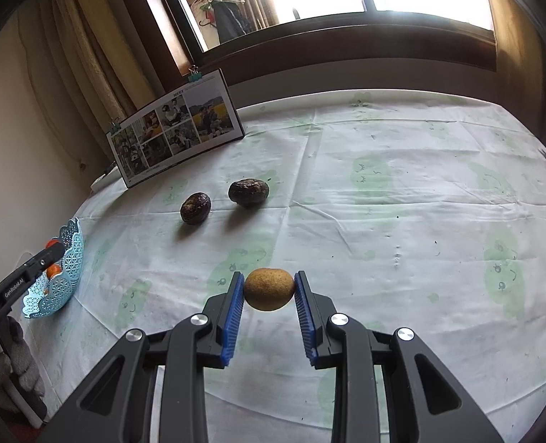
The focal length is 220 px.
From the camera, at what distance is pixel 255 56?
57.1cm

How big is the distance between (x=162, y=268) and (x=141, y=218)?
5.40 inches

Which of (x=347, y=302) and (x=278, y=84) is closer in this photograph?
(x=347, y=302)

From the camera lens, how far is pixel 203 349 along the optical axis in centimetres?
6.3

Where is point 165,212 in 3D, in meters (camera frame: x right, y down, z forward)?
(-0.150, -0.013, 0.283)

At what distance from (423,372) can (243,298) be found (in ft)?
0.30

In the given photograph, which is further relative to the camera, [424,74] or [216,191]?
[424,74]

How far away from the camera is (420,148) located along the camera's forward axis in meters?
0.21

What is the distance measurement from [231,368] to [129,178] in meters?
0.45

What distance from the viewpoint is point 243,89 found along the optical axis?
658 millimetres

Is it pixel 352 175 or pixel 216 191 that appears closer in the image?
pixel 352 175

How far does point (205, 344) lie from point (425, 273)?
0.14m

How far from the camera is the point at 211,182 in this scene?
0.29 metres

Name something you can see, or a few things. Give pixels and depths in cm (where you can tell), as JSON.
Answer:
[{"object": "brown-yellow kiwi", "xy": [269, 289], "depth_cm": 10.6}, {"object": "basket", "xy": [57, 284]}, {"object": "round table", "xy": [396, 208], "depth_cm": 16.9}]

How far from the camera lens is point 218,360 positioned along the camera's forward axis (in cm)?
6.0

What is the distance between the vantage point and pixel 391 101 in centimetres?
31.7

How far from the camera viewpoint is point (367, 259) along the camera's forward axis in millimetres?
147

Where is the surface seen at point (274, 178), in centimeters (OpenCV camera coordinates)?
(0.2, -5.0, 25.4)
